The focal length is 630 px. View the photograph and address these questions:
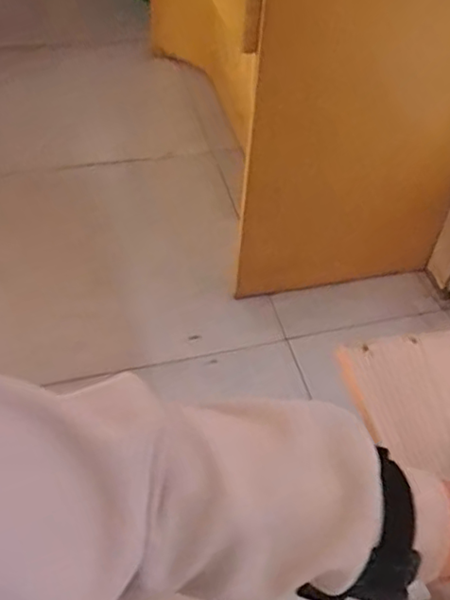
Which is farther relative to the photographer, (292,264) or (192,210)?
(192,210)

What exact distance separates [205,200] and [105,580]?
126.9 centimetres

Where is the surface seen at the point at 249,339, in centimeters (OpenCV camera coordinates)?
(4.5, 7.1, 114.4)

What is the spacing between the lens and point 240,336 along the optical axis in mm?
1147

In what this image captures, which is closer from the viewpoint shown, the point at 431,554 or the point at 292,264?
the point at 431,554

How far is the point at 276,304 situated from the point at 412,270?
286mm

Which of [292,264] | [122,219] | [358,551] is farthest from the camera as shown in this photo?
[122,219]

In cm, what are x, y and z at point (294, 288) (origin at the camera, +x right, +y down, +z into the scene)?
(13.5, -2.3, 119.5)

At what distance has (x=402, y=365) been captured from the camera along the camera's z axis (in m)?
0.542

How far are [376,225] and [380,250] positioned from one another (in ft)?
0.184

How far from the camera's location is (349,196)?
1.102 meters

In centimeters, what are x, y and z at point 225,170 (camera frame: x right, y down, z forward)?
(0.2, -31.7, 151.2)

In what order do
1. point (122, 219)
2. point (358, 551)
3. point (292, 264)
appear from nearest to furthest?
point (358, 551), point (292, 264), point (122, 219)

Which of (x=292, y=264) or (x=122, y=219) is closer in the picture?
(x=292, y=264)

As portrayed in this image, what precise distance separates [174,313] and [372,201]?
416 millimetres

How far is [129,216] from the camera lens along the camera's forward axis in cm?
146.1

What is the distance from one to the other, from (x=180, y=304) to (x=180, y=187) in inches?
16.69

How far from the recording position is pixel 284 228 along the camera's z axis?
111.4 cm

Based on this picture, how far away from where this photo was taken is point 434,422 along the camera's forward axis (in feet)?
1.654

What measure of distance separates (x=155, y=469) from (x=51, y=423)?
52mm

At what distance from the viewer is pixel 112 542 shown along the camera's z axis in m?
0.285

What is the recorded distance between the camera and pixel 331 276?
1192 millimetres

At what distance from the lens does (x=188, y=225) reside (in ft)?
4.910
